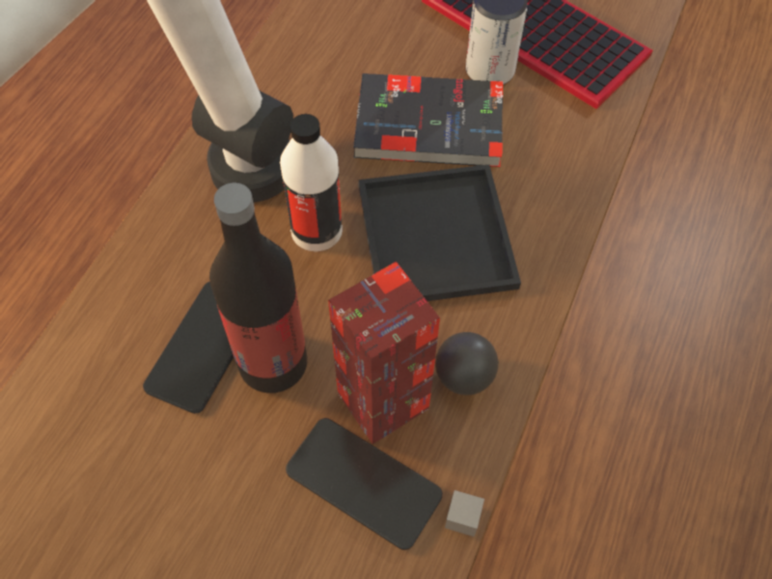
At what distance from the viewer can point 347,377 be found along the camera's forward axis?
0.851 meters

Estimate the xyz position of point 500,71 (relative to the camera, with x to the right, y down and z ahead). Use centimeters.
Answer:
(14.9, -28.3, 113.6)

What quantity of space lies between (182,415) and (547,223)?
479mm

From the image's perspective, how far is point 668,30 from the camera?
121.8 centimetres

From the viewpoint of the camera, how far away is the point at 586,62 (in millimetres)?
1165

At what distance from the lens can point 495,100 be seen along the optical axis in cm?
112.3

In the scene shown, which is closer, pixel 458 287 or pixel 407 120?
pixel 458 287

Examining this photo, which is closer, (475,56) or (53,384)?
(53,384)

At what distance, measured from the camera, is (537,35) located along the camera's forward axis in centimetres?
118.8

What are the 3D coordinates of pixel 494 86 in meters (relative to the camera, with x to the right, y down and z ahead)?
(0.141, -0.264, 1.136)

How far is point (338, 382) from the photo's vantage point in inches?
35.63

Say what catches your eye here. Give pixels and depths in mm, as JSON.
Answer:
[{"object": "bottle", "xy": [257, 297], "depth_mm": 771}, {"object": "box", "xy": [384, 350], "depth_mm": 736}]

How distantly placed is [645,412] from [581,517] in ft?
0.799

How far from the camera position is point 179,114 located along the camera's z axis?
199.5 centimetres

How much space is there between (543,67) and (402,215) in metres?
0.302

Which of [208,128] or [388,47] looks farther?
[388,47]

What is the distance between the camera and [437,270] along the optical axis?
101.4cm

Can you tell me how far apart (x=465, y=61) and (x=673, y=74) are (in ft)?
3.502
